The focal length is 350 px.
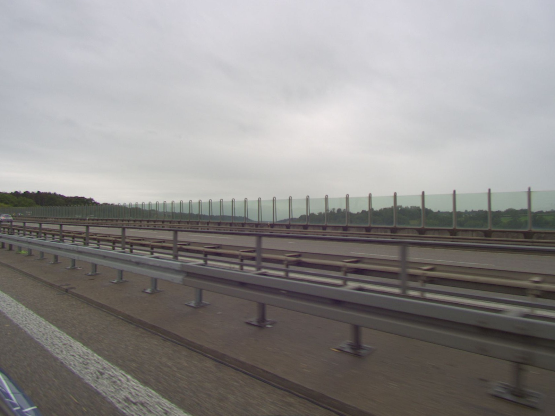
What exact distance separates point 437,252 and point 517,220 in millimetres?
6031

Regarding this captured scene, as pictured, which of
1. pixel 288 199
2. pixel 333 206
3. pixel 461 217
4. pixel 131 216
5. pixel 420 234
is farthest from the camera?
pixel 131 216

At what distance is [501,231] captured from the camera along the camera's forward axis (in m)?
20.8

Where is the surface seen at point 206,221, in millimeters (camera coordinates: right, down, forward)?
(-8128, 1459, 39877)

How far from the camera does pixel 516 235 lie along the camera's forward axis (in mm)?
20298

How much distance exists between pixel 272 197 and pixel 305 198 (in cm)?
399

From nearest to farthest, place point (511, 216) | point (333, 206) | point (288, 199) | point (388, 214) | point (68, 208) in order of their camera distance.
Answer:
point (511, 216) < point (388, 214) < point (333, 206) < point (288, 199) < point (68, 208)

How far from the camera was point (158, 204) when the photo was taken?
47.7 m

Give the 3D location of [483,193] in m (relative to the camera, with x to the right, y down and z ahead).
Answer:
(12.83, -0.86, 21.58)

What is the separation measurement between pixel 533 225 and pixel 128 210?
50299 millimetres

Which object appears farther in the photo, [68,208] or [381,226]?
[68,208]

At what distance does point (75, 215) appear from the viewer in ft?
226

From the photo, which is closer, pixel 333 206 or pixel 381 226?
pixel 381 226

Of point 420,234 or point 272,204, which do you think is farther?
point 272,204

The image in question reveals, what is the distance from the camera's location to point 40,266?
30.3 ft

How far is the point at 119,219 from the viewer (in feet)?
181

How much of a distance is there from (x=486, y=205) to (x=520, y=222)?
78.0 inches

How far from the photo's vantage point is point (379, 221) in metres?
25.9

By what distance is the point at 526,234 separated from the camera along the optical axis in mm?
19941

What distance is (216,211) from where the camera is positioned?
39.0 metres

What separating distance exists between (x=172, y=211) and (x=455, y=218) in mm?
34050

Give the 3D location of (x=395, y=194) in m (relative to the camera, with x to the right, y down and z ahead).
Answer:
(8.66, -0.98, 25.41)

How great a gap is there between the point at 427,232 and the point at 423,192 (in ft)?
8.84
